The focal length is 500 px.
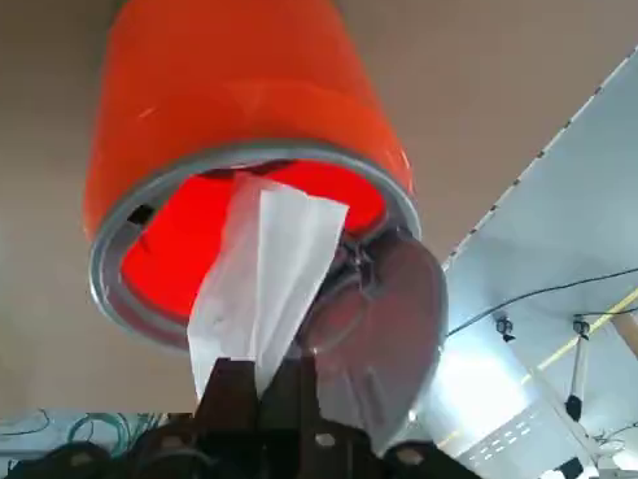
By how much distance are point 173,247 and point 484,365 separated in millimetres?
2569

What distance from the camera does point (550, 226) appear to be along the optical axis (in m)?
1.917

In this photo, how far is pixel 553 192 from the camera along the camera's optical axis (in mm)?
1784

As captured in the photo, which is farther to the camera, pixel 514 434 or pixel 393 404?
pixel 514 434

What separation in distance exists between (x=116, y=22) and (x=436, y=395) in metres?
2.769

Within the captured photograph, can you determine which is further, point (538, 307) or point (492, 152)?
point (538, 307)

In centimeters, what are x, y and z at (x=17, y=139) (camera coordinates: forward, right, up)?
(39.2, -24.4, 8.1)

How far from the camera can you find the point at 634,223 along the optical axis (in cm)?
199.8

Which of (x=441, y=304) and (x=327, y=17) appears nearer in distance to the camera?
(x=441, y=304)

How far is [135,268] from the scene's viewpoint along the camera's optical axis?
0.271 meters

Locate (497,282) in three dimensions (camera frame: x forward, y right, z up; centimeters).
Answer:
(211.8, 73.8, -17.7)

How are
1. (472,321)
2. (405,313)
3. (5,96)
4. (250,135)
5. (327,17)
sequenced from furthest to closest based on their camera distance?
(472,321), (5,96), (327,17), (405,313), (250,135)

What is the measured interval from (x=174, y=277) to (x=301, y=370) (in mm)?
188

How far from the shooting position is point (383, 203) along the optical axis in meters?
0.251

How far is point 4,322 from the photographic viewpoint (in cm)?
54.7

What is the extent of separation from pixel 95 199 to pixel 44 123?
8.19 inches

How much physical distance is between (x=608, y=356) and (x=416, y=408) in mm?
3115

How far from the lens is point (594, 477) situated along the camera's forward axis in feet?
6.093

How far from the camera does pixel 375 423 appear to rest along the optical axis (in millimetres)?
204

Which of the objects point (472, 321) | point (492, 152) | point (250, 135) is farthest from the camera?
point (472, 321)

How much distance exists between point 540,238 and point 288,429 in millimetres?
2036

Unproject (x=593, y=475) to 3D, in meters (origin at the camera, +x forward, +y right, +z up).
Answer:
(1.882, 0.998, -0.860)

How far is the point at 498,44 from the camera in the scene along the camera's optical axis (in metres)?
0.417
